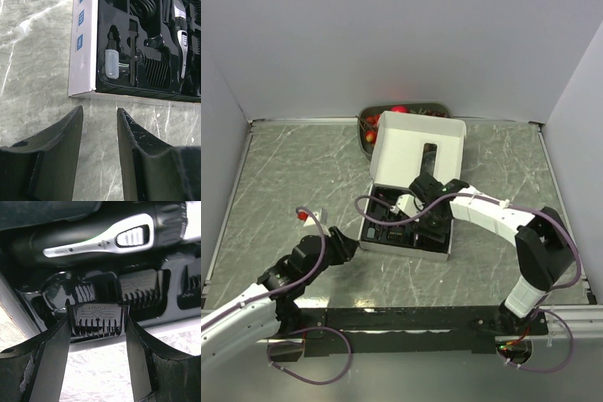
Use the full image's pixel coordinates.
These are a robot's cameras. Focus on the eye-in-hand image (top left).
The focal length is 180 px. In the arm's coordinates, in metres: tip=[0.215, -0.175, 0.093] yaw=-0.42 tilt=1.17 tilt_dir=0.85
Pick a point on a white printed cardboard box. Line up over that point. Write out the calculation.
White printed cardboard box: pixel (80, 32)
Where the gripper would land: (61, 115)
Offset right in the picture ≈ 0.003 m
Offset up in the picture ≈ 0.092 m
Picture right, in the arm's axes = (cos(yaw), sin(yaw)) = (cos(-0.42), sin(-0.42)) = (0.913, -0.408)
Picture up, in the arm's axes = (-sin(yaw), cos(yaw)) = (0.408, 0.913)
Move = offset right × picture right + offset up × picture up = 0.003 × (0.913, -0.408) + 0.092 × (0.408, 0.913) = (0.040, 0.083) m
New position = tip + move = (0.215, -0.175) + (0.040, 0.083) = (0.255, -0.092) m
Distance to move = √(0.040² + 0.083²) = 0.092 m
Already lined up (within 0.02 m)? 0.092 ≥ 0.02, so no
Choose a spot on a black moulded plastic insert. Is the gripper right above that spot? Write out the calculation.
Black moulded plastic insert: pixel (154, 92)
Where the gripper would land: (61, 115)
Offset right in the picture ≈ 0.090 m
Offset up in the picture ≈ 0.028 m
Picture right, in the arm's axes = (cos(yaw), sin(yaw)) = (cos(-0.42), sin(-0.42)) = (0.913, -0.408)
Picture up, in the arm's axes = (-sin(yaw), cos(yaw)) = (0.408, 0.913)
Move = offset right × picture right + offset up × picture up = 0.090 × (0.913, -0.408) + 0.028 × (0.408, 0.913) = (0.094, -0.011) m
New position = tip + move = (0.215, -0.175) + (0.094, -0.011) = (0.309, -0.186) m
Distance to move = √(0.094² + (-0.011)²) = 0.095 m
Lined up (within 0.02 m)? 0.095 ≥ 0.02, so no
